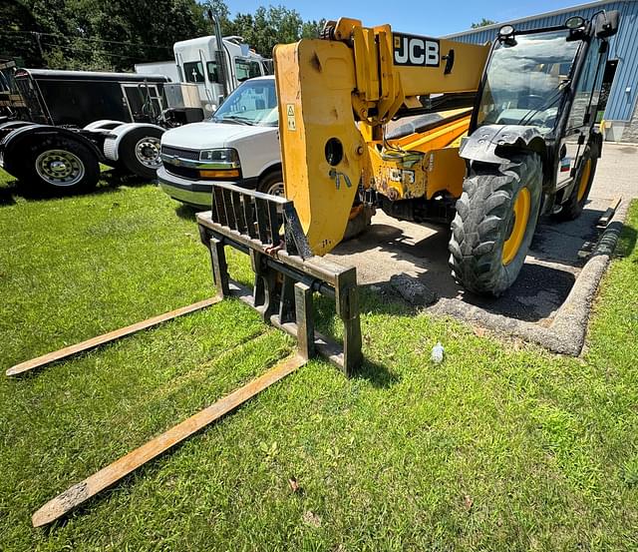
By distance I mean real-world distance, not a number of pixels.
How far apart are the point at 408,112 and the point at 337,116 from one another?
139 cm

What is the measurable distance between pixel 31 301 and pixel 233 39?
13.5 meters

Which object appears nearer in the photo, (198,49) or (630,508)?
(630,508)

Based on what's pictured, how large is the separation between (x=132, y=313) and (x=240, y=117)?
392 cm

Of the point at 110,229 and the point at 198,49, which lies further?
the point at 198,49

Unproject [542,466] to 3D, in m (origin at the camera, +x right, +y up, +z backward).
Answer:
(1.23, -1.05, -2.03)

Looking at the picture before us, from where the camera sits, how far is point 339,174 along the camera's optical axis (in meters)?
3.16

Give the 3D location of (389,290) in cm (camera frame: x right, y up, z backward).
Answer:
(74, -16, -387)

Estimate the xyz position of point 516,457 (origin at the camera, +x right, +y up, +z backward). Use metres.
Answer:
(1.11, -1.02, -2.07)

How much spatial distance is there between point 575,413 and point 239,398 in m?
2.16

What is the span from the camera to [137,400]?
2572 mm

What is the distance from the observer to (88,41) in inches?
1411

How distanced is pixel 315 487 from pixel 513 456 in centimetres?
113

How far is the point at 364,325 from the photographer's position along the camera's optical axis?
3283mm

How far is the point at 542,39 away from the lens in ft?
12.6

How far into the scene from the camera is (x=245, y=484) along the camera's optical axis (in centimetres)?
199

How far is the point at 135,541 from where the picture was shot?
1.76m

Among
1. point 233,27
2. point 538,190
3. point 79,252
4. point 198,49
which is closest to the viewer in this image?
point 538,190

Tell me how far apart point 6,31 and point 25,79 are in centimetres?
3608

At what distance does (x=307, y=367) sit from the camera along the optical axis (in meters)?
2.78

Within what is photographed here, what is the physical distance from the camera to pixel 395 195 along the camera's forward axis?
12.7 ft

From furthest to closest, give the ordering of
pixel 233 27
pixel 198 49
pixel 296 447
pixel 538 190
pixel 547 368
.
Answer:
1. pixel 233 27
2. pixel 198 49
3. pixel 538 190
4. pixel 547 368
5. pixel 296 447

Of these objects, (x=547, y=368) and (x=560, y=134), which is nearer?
(x=547, y=368)
